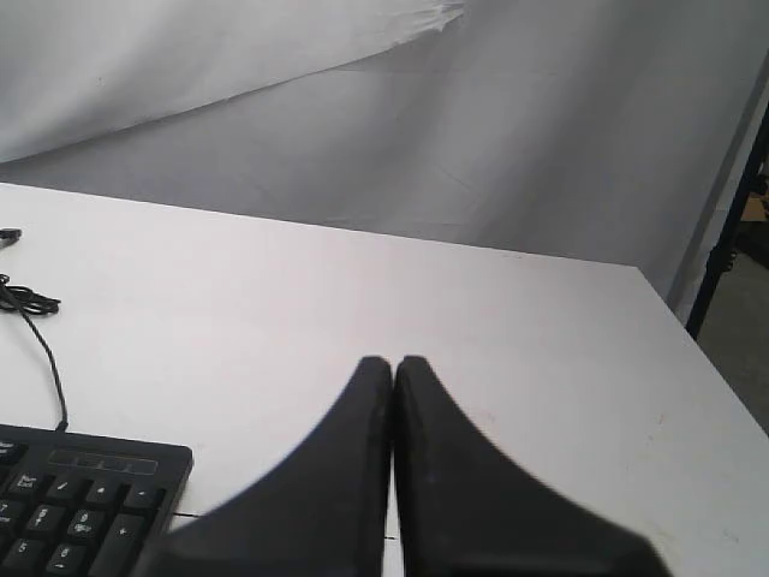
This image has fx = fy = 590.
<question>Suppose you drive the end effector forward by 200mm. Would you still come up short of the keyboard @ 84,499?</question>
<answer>no</answer>
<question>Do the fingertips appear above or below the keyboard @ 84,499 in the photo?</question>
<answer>above</answer>
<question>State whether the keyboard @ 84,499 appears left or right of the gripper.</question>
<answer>left</answer>
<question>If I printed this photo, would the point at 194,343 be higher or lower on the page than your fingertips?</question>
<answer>higher</answer>
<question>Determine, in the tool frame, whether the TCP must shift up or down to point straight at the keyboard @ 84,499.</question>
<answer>down</answer>
